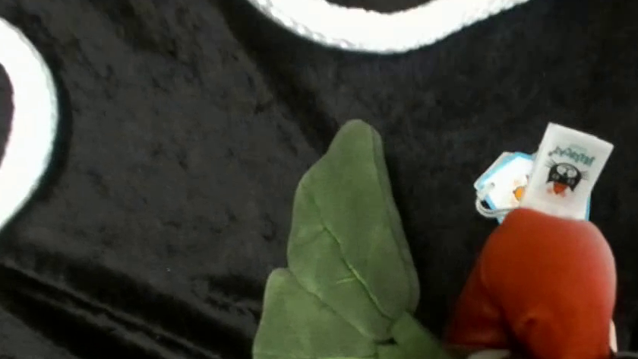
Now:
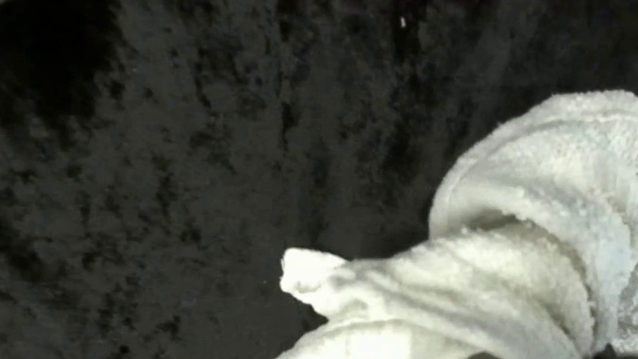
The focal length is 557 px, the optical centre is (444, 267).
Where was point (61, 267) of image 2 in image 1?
[447, 252]
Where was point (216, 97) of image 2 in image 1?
[607, 91]
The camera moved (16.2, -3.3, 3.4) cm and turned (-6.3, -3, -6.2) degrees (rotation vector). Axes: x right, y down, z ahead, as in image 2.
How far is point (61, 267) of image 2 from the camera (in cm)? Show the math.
In image 1: (447, 252)
Lens distortion: small
Without the rotation = (447, 252) rotated by (6.3, 3, 6.2) degrees = (481, 192)
Parallax in x = 481 − 61 = 420 px
Pixels from centre = 481 − 444 = 37 px
Depth = (focal length × move right − pixels from centre × move ahead) ÷ parallax = (557 × 16.2 − 37 × 3.4) ÷ 420 = (9023.4 − 125.8) ÷ 420 = 8897.6 ÷ 420 = 21.2 cm
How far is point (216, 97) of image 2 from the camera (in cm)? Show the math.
In image 1: (607, 91)
Lens distortion: small
Without the rotation = (607, 91) rotated by (6.3, 3, 6.2) degrees = (669, 39)
Parallax in x = 669 − 216 = 453 px
Pixels from centre = 669 − 444 = 225 px
Depth = (focal length × move right − pixels from centre × move ahead) ÷ parallax = (557 × 16.2 − 225 × 3.4) ÷ 453 = (9023.4 − 765) ÷ 453 = 8258.4 ÷ 453 = 18.2 cm
